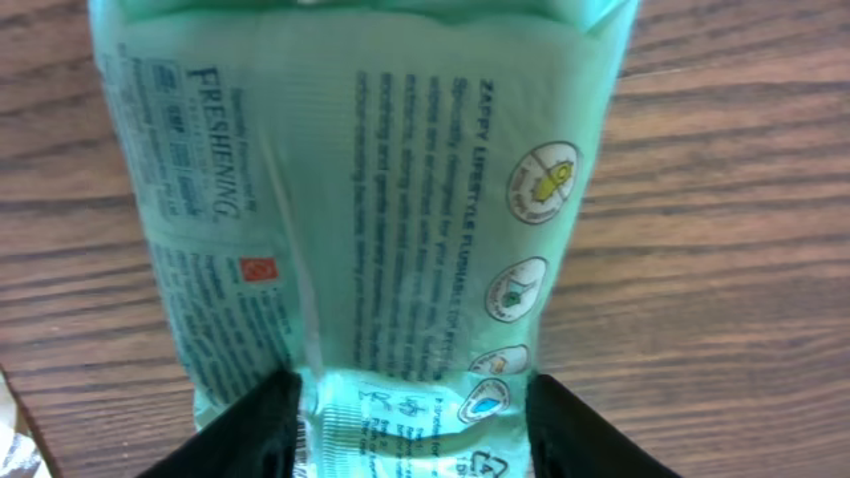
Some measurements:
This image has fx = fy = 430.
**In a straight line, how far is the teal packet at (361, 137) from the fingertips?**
approximately 5.8 cm

